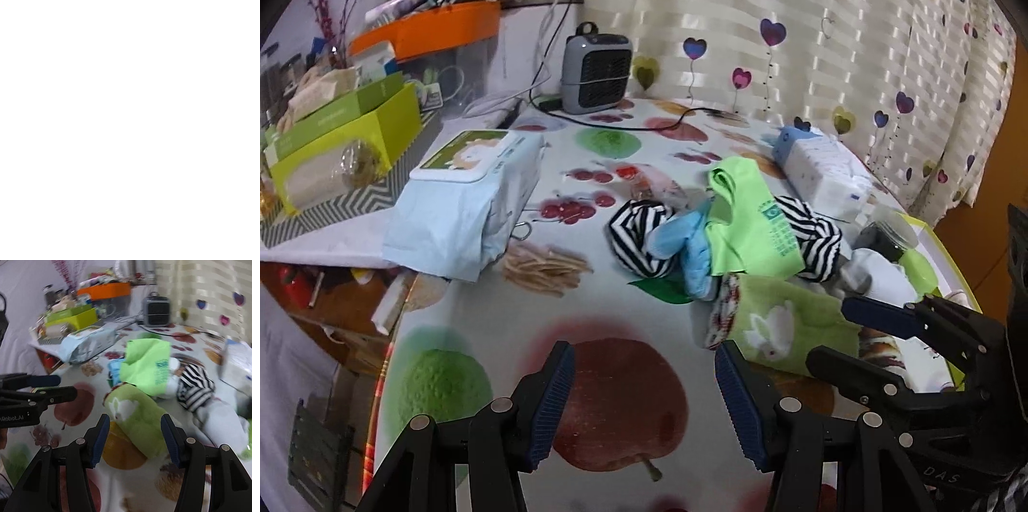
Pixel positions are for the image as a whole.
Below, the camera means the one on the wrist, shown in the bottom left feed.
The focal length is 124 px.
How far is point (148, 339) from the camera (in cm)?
19.6
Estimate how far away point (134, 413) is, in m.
0.15
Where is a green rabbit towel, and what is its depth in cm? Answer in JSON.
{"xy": [137, 422], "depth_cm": 14.2}
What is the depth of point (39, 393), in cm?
9.7
